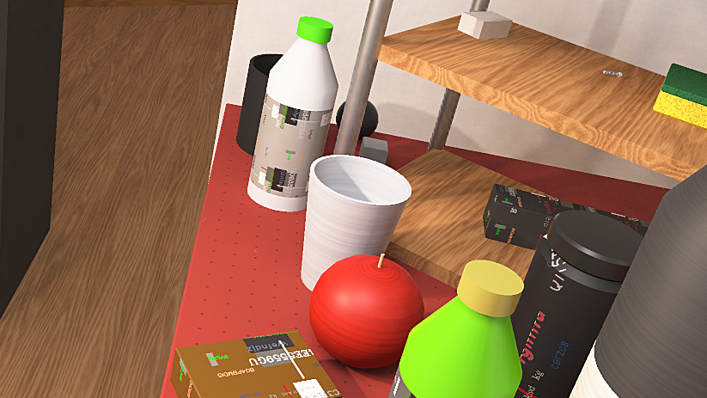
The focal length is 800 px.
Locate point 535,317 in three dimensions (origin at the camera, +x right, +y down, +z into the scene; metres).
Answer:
(0.114, 0.074, 0.499)

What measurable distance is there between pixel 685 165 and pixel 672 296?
0.28 metres

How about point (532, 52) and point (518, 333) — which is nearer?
point (518, 333)

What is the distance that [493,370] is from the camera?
1.271 feet

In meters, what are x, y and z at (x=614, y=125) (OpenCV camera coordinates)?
(0.197, -0.056, 0.605)

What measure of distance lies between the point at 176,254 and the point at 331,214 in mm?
1794

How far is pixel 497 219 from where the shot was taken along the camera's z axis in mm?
743

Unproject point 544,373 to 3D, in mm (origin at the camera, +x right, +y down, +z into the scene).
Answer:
(120, 110, 504)

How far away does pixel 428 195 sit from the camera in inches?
31.76

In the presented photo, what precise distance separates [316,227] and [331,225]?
0.052ft

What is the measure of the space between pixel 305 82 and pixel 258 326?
0.22 meters

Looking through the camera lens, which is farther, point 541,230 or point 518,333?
point 541,230

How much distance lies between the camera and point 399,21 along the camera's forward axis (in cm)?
107.0

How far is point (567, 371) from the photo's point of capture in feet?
1.64

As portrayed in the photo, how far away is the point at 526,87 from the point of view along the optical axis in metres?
0.64

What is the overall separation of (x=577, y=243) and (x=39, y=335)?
5.512ft

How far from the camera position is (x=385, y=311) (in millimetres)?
523

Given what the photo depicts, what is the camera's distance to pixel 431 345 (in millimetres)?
395

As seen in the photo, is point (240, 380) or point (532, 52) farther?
point (532, 52)

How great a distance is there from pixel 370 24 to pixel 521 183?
0.33 metres

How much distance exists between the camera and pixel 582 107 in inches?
24.70
